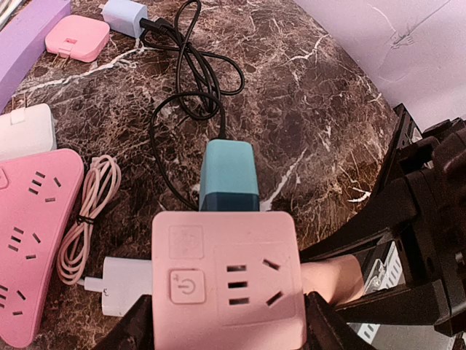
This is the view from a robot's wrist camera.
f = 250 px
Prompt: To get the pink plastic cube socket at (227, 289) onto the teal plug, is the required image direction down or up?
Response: up

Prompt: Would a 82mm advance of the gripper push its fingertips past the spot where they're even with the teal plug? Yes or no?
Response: yes

